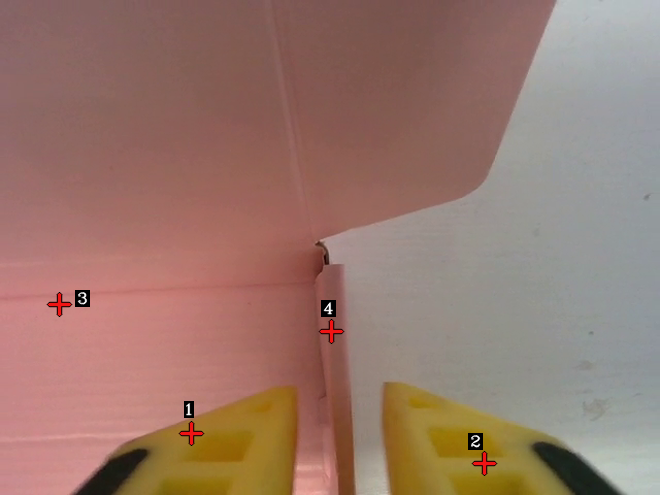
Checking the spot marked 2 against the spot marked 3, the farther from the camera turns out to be the spot marked 3.
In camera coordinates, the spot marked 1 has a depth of 7 centimetres.
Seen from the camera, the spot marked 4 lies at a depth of 13 centimetres.
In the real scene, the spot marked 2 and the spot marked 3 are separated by 13 centimetres, point to point.
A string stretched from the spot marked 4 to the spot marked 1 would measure 6 centimetres.
